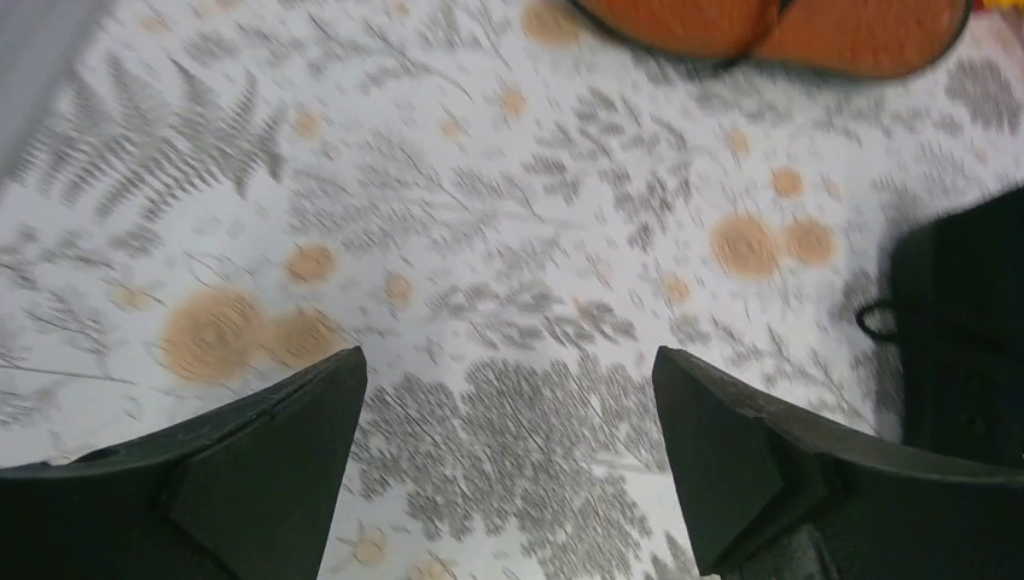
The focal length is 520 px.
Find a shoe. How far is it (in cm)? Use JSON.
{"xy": [865, 39], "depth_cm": 30.1}
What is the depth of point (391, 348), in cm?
24.9
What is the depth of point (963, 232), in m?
0.265
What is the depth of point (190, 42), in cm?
28.8
